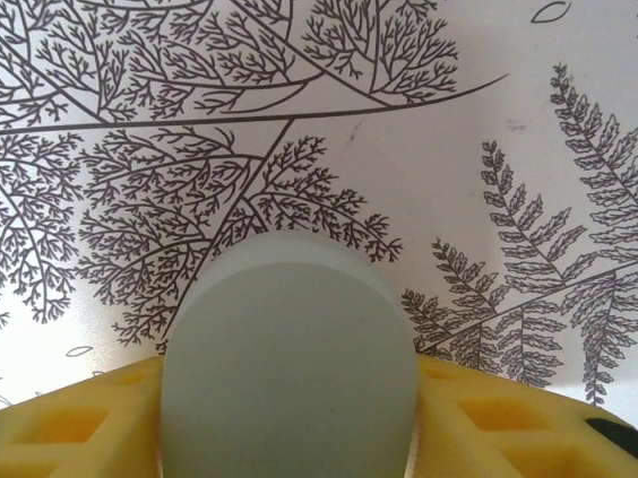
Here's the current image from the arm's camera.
In the picture from the camera on the wrist, what's the up/down difference between the pale rounded case at (287, 365) and the gripper's direction line, in mm? Tell me briefly. 20 mm up relative to the gripper axis.
